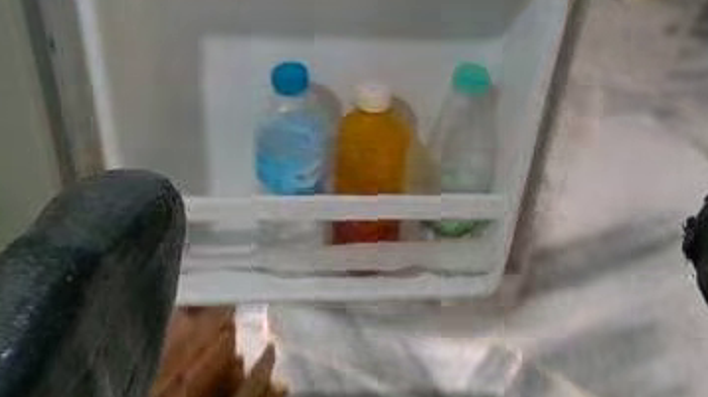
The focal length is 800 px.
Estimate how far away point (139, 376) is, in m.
0.087
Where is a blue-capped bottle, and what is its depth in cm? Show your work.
Pixel: (289, 131)
Endpoints: (258, 128), (333, 128)
Span in pixels = 333 − 258 = 75 px
True span ≈ 6.3 cm
Distance = focal length × true span ÷ span in pixels = 800 × 6.3 ÷ 75 = 67.2 cm
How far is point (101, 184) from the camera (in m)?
0.094
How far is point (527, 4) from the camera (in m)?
0.642
